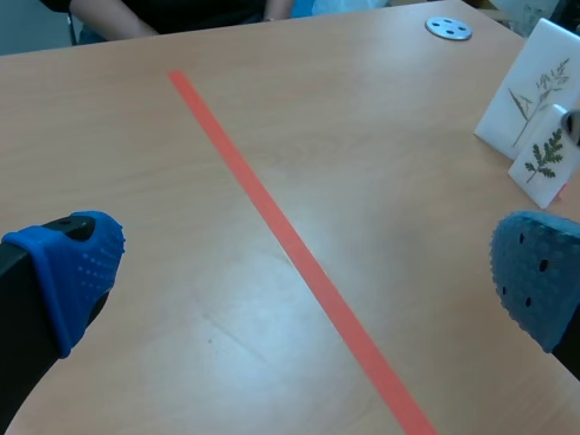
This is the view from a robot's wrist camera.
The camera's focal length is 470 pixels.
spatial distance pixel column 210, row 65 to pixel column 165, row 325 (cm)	37.4
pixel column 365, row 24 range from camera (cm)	74.9
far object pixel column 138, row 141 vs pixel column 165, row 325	pixel column 138, row 141
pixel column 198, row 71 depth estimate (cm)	58.2
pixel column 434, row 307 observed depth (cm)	39.0
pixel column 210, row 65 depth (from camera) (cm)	59.5
